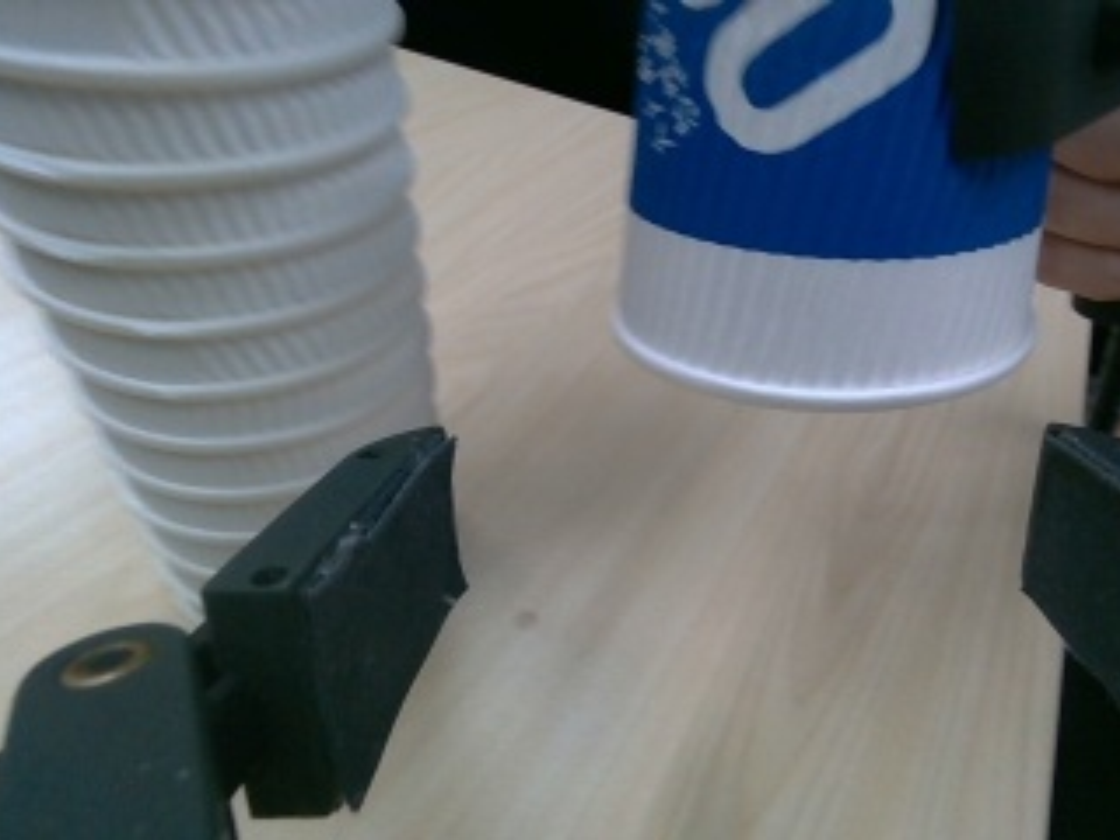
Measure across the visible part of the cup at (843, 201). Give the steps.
True span ≈ 6.3 cm
Edges: (635, 184), (1036, 218)
Apparent span = √((1036 − 635)² + (218 − 184)²) = 402 px
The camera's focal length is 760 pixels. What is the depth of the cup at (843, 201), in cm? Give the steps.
Depth = focal length × true span / apparent span = 760 × 6.3 / 402 = 11.9 cm
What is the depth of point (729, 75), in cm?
10.6
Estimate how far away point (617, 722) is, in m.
0.204
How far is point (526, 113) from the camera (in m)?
0.532
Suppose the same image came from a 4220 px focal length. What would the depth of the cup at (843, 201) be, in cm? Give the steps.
Depth = focal length × true span / apparent span = 4220 × 6.3 / 402 = 66.1 cm
